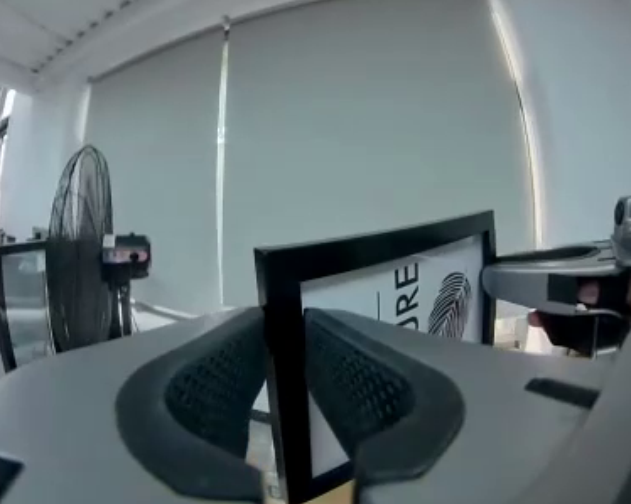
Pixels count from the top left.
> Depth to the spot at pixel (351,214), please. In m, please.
1.460 m
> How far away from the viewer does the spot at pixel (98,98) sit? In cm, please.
182.4 cm
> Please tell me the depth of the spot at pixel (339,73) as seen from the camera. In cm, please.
132.3 cm
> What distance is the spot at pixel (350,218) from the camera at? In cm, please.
146.6 cm
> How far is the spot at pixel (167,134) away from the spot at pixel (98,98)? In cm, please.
132.8 cm
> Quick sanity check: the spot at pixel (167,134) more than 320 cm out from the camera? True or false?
false
